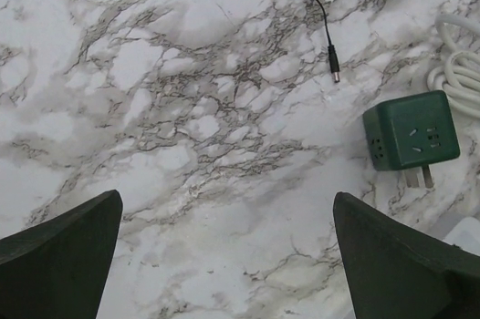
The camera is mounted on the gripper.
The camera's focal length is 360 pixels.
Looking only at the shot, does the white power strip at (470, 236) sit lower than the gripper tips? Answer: Yes.
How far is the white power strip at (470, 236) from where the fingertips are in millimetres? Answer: Approximately 258 millimetres.
